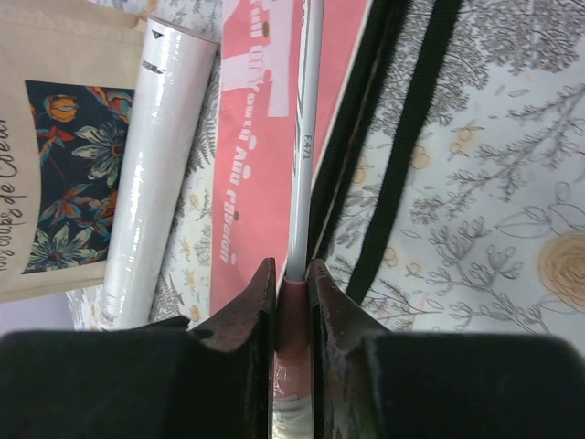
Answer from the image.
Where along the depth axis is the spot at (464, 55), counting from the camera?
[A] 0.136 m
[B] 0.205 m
B
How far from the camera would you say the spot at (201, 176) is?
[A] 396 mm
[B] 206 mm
A
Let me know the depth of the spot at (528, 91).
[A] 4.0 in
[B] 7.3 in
B
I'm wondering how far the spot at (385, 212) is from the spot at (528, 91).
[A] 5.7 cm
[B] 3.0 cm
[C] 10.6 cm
C
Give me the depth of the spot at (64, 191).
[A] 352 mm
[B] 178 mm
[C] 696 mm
A
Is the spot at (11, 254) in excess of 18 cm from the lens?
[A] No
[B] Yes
B
